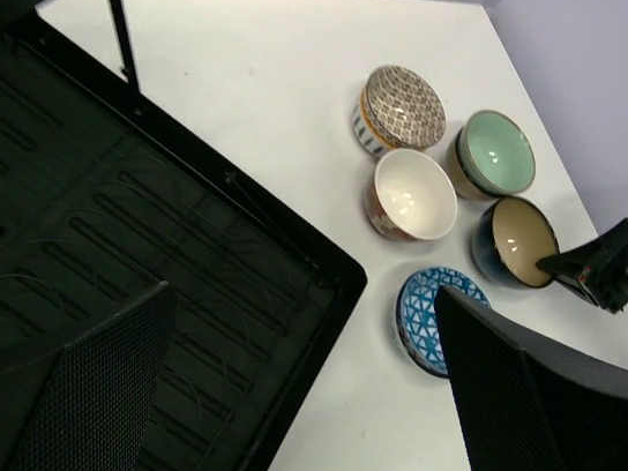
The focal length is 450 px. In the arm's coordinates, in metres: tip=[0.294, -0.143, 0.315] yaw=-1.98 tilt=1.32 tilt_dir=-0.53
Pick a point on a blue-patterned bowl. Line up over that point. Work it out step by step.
Blue-patterned bowl: at (419, 313)
Going straight down, the gripper lands at: (175, 377)
Gap right in the image: about 0.261 m
Gap up in the image: about 0.088 m
Image right, in the arm's axes = (cos(yaw), sin(yaw)) = (cos(-1.98), sin(-1.98)) = (-0.398, -0.917)
Image up, in the arm's axes = (-sin(yaw), cos(yaw)) = (0.917, -0.398)
Move = gap right * image right + gap up * image up = 0.261 * (-0.398, -0.917) + 0.088 * (0.917, -0.398) = (-0.023, -0.274) m
New position = tip + move = (0.294, -0.143) + (-0.023, -0.274) = (0.271, -0.417) m
Length of the move = sqrt((-0.023)^2 + (-0.274)^2) = 0.275 m
Already lined up (within 0.02 m)? 0.275 >= 0.02, so no
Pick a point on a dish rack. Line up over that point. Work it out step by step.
Dish rack: at (90, 201)
Going straight down, the gripper lands at: (175, 377)
Gap right in the image: about -0.095 m
Gap up in the image: about 0.147 m
Image right, in the arm's axes = (cos(yaw), sin(yaw)) = (cos(-1.98), sin(-1.98)) = (-0.398, -0.917)
Image up, in the arm's axes = (-sin(yaw), cos(yaw)) = (0.917, -0.398)
Move = gap right * image right + gap up * image up = -0.095 * (-0.398, -0.917) + 0.147 * (0.917, -0.398) = (0.173, 0.029) m
New position = tip + move = (0.294, -0.143) + (0.173, 0.029) = (0.467, -0.114) m
Length of the move = sqrt(0.173^2 + 0.029^2) = 0.175 m
Already lined up (within 0.02 m)? 0.175 >= 0.02, so no
